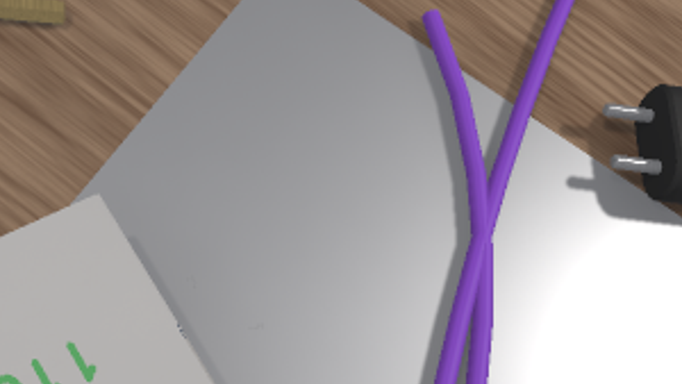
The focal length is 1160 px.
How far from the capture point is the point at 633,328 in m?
0.36

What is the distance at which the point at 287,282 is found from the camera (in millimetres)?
331

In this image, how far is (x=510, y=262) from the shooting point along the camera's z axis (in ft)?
1.17

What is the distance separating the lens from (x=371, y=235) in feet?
1.14

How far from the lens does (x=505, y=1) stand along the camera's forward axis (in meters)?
0.41
